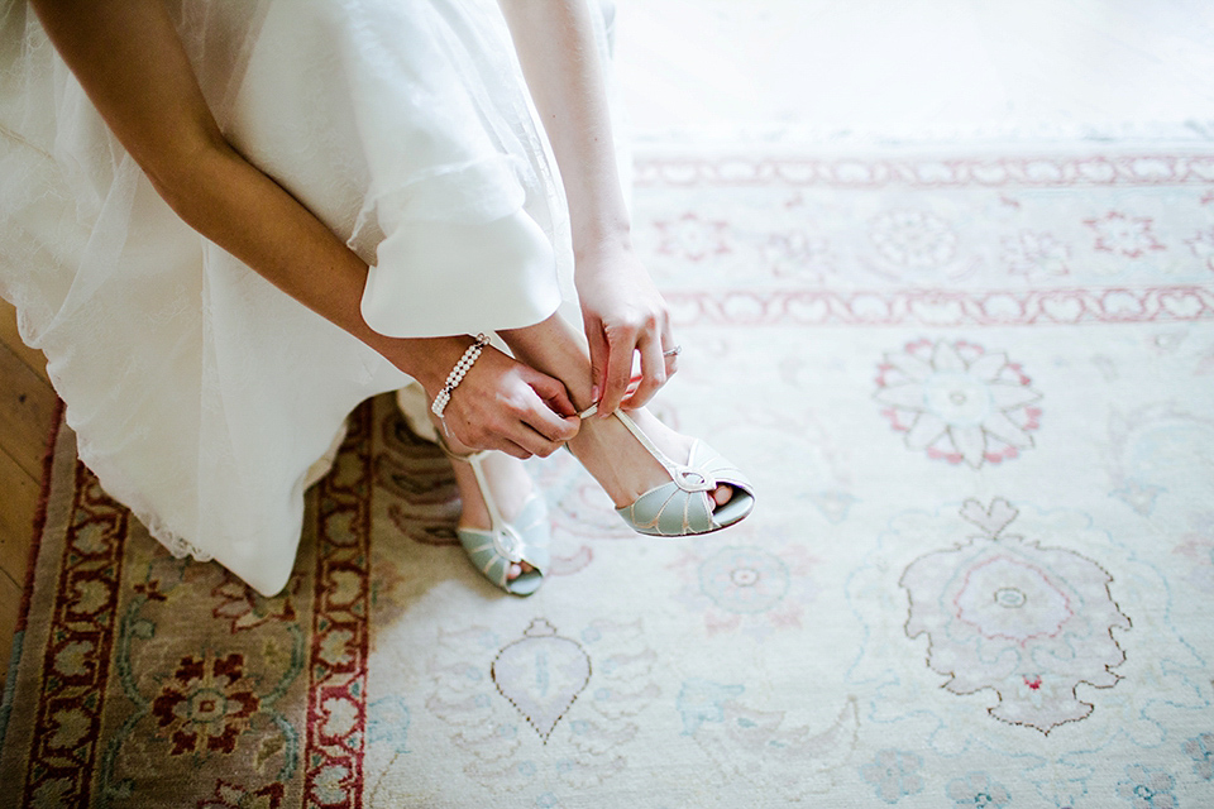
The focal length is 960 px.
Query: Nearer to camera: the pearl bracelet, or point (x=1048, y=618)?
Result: The pearl bracelet, by the look of it.
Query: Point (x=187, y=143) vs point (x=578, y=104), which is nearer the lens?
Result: Looks like point (x=187, y=143).
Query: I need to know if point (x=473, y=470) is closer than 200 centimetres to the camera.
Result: yes
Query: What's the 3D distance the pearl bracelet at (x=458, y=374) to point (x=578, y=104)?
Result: 20.3 centimetres
